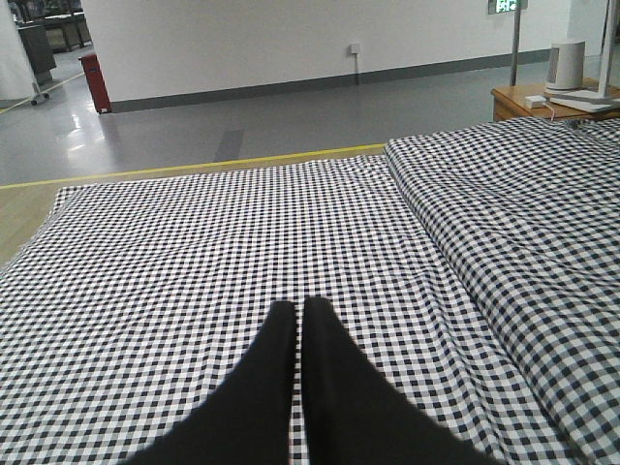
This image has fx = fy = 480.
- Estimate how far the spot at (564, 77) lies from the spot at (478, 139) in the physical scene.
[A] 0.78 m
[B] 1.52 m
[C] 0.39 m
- A
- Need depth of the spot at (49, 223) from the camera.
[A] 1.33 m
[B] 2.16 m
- A
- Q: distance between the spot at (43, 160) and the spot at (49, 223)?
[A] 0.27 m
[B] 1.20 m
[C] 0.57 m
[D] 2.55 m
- D
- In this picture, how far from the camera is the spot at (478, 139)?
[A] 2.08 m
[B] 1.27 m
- B
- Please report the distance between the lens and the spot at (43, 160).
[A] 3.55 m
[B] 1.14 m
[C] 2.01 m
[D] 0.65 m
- A
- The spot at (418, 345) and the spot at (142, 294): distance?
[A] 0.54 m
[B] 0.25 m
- A
